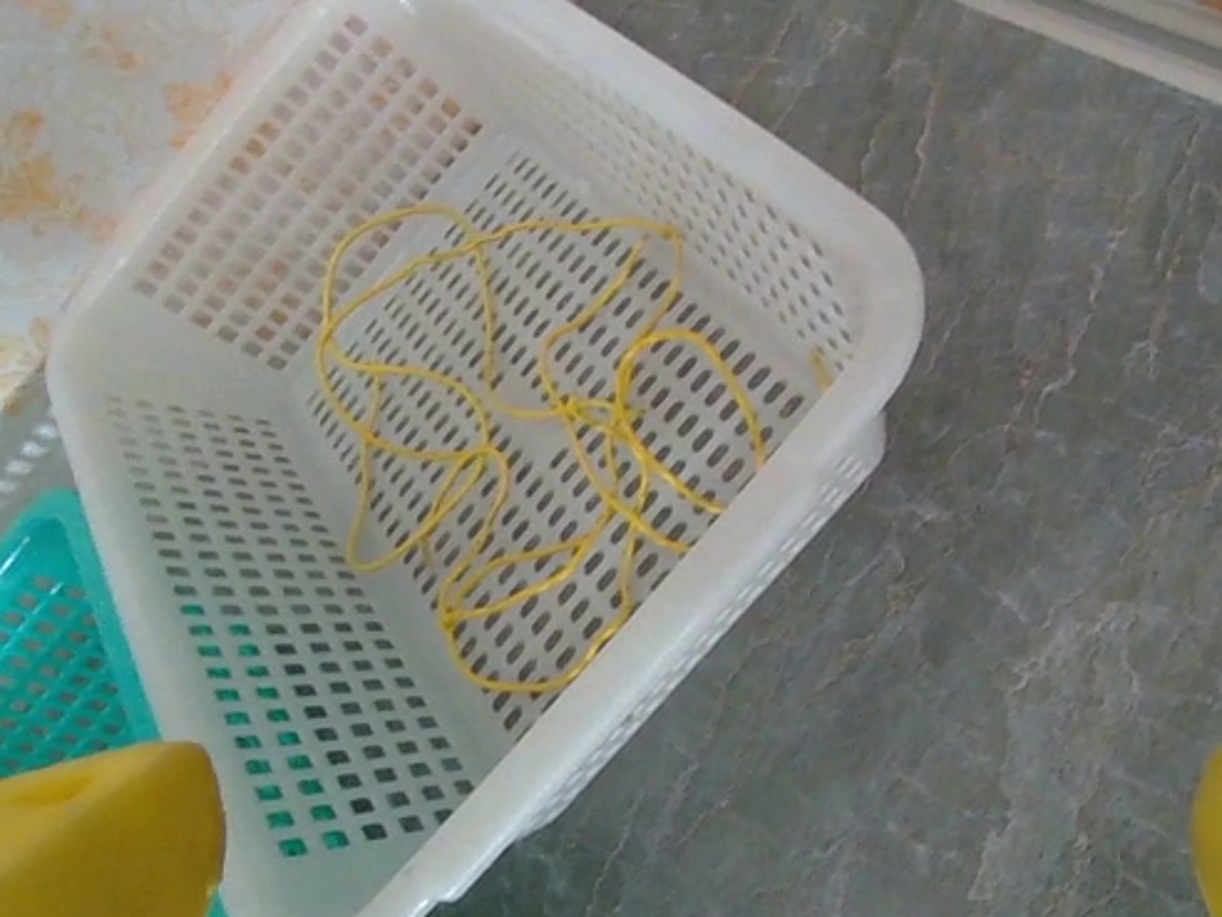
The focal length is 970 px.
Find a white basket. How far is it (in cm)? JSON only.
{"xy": [433, 78], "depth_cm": 46.0}
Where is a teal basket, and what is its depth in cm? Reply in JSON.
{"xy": [18, 682], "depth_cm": 42.5}
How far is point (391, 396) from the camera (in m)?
0.464
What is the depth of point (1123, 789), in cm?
27.0
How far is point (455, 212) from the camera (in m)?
0.482
